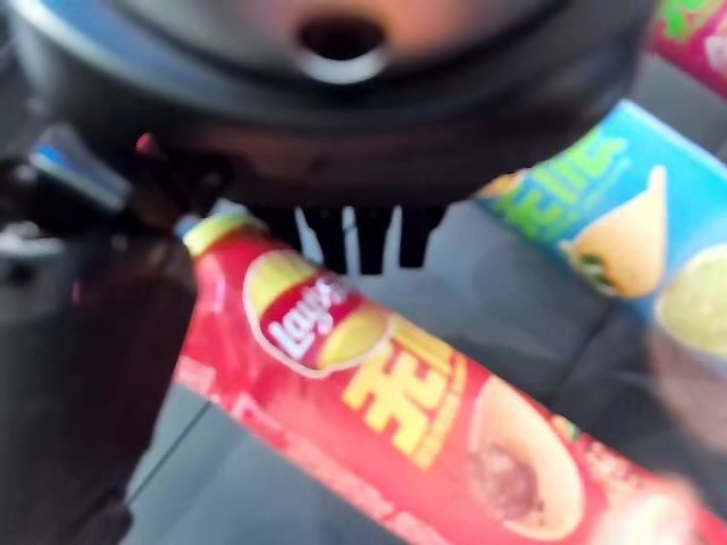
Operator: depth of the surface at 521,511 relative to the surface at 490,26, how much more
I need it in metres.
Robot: Approx. 0.06 m
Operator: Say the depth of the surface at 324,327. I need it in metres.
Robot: Approx. 0.11 m
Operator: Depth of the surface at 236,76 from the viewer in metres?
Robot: Approx. 0.05 m
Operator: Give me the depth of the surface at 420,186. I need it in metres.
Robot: Approx. 0.07 m
